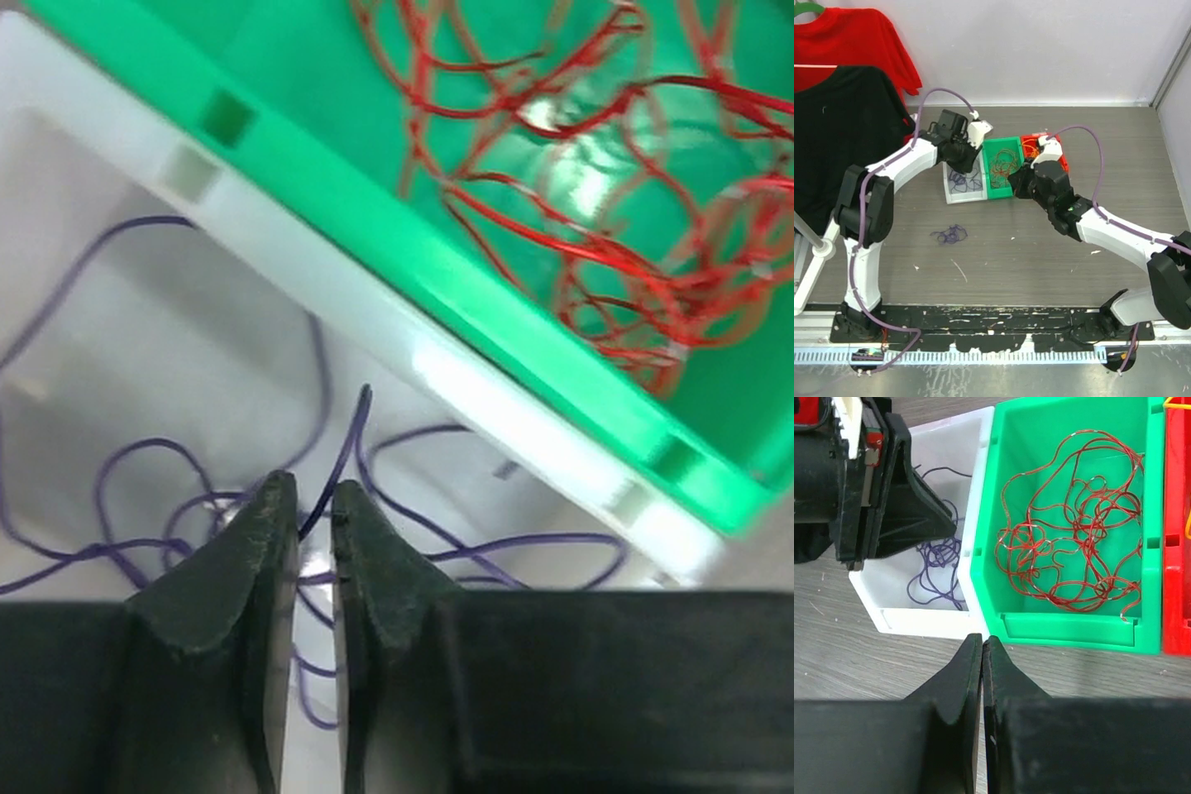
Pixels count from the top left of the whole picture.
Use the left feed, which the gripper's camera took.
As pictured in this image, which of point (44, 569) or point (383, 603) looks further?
point (44, 569)

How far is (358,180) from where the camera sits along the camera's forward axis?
10.5 cm

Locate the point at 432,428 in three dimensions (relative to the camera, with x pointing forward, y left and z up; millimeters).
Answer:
(195, -9, -9)

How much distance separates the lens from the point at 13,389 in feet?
0.589

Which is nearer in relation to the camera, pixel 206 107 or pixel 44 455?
pixel 206 107

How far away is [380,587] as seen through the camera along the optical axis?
0.279ft

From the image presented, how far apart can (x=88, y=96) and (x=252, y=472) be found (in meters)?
0.112

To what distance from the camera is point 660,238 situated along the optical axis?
189 mm

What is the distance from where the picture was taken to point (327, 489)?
0.635 feet

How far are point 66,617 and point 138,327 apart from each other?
160 mm

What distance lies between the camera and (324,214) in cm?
10.6

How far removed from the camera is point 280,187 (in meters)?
0.105

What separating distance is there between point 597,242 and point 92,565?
16.0 cm

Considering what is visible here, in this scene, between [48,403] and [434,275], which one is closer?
[434,275]

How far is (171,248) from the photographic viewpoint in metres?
0.177

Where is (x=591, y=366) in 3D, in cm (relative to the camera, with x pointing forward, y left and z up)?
(11.6, -3.0, 0.5)

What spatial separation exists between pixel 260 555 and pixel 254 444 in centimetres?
9.7
